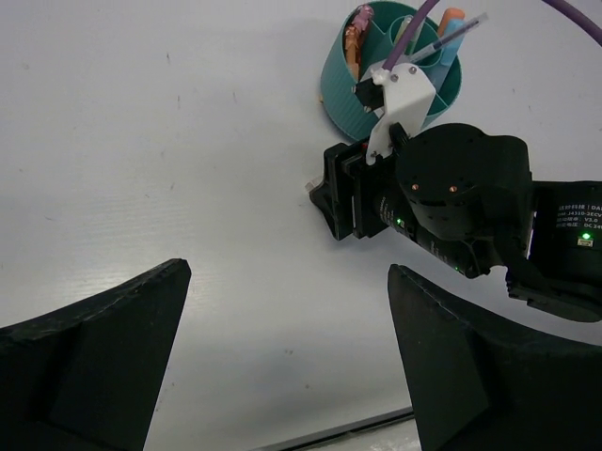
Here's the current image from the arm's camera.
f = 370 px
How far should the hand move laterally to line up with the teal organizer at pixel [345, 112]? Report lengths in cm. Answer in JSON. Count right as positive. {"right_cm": 5.3}
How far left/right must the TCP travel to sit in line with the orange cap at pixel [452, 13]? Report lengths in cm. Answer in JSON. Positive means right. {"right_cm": 16.7}
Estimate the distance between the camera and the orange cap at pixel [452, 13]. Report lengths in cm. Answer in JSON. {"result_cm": 39.5}
